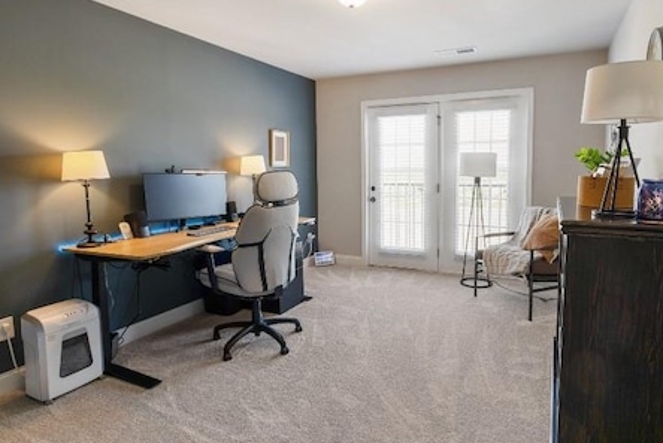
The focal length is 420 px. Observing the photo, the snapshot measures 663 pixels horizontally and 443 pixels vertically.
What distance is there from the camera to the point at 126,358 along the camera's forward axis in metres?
2.96

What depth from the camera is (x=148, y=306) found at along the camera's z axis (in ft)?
11.2

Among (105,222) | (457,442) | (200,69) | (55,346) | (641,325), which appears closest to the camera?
(641,325)

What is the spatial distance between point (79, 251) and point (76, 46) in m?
1.34

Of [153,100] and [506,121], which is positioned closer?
[153,100]

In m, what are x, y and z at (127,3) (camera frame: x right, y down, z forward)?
(-1.39, -1.51, 2.93)

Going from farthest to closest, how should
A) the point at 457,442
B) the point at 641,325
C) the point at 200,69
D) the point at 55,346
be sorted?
the point at 200,69, the point at 55,346, the point at 457,442, the point at 641,325

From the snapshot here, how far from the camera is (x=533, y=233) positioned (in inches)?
132

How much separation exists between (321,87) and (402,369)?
3.78 m

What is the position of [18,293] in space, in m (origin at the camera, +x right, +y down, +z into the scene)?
(-1.80, 0.41, 2.65)

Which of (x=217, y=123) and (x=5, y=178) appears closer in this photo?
(x=5, y=178)

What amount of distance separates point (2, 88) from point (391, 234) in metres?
3.81

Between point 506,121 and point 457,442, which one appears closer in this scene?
point 457,442

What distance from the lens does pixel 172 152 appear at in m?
3.51

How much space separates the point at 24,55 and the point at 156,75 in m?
0.90

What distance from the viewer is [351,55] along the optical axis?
412 cm

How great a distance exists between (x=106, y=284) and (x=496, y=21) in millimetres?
3414

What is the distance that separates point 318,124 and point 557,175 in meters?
2.89

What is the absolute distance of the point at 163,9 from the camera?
302 centimetres

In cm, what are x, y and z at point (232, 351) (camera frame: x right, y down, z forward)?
(-66, 87, 297)

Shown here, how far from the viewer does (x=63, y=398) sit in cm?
249

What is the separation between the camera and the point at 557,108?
3.95 meters

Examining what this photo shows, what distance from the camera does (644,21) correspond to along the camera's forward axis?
2.26 meters
